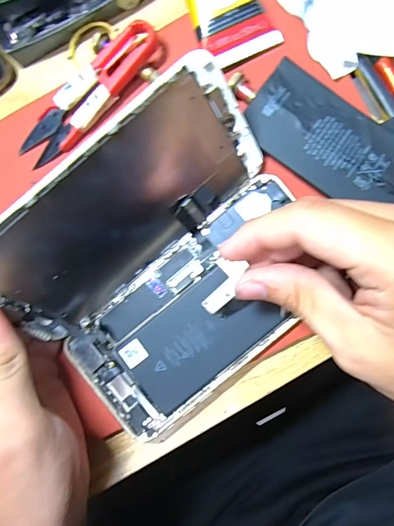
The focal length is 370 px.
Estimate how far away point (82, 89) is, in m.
0.199
